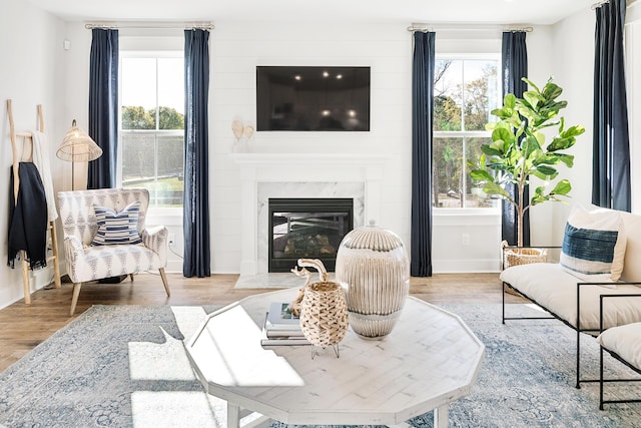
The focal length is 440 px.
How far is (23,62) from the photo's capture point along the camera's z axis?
3.91 m

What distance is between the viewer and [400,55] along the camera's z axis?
15.4ft

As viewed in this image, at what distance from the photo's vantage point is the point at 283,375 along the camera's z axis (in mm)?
1419

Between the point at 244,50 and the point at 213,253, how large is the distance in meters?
2.18

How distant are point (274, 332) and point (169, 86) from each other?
12.8 feet

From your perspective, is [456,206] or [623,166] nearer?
[623,166]

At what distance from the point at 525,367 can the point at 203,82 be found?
3848 mm

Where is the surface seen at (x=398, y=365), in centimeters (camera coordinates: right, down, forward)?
(26, 51, 149)

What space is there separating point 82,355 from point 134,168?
8.66 ft

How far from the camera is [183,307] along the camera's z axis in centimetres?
359

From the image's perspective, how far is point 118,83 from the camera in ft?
15.2

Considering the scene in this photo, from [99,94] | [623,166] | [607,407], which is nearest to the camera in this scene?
[607,407]

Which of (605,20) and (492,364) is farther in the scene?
(605,20)

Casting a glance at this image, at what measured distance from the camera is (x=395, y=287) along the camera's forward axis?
162 cm

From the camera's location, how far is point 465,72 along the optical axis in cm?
486

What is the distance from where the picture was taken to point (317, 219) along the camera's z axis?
4.71 meters

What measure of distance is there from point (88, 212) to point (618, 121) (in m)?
4.52

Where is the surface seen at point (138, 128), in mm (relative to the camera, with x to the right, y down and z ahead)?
(-1980, -928, 4812)

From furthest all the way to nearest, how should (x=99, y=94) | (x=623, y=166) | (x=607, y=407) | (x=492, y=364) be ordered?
(x=99, y=94) > (x=623, y=166) > (x=492, y=364) > (x=607, y=407)

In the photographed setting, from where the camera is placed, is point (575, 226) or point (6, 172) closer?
point (575, 226)

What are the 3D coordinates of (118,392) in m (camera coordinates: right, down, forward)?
(-0.99, 0.88, 2.17)

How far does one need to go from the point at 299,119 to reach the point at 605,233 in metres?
3.03

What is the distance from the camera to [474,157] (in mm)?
4902
